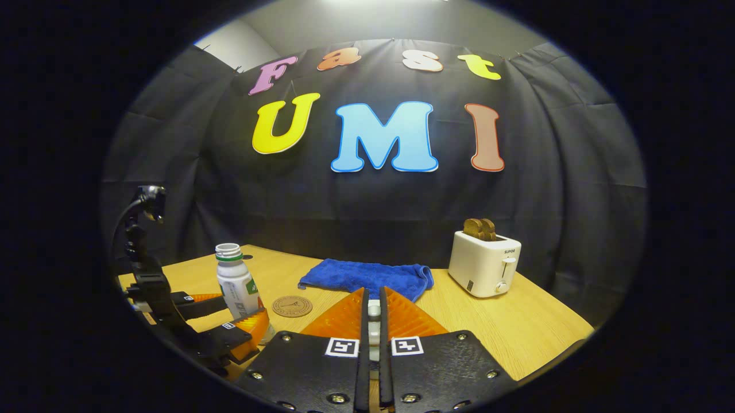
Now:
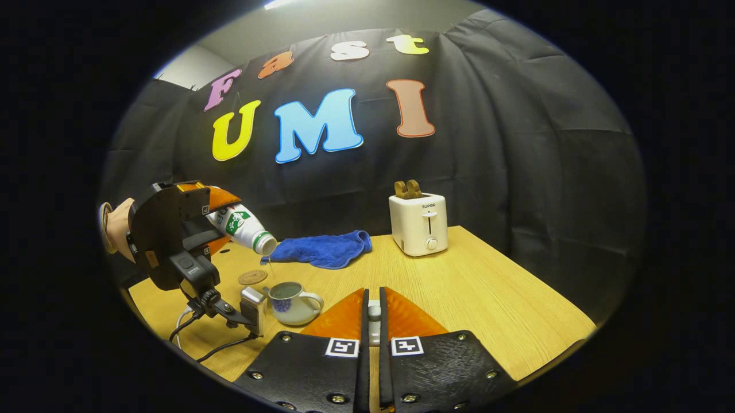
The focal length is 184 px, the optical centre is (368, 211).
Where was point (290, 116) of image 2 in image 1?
[355, 119]
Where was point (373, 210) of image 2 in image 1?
[432, 243]
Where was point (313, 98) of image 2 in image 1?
[384, 104]
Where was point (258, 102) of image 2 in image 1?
[317, 95]
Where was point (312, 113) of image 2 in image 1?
[383, 122]
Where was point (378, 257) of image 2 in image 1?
[441, 296]
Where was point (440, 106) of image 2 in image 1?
[510, 140]
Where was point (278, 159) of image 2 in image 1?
[334, 166]
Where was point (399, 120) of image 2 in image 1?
[474, 149]
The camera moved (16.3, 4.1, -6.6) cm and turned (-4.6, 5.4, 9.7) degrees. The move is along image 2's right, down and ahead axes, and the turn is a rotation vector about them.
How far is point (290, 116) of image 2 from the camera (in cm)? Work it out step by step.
In image 1: (355, 119)
Lens distortion: too large to triangulate
Estimated depth ≈ 65.4 cm
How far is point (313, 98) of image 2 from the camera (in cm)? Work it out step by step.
In image 1: (384, 104)
Lens distortion: too large to triangulate
Estimated depth ≈ 63.5 cm
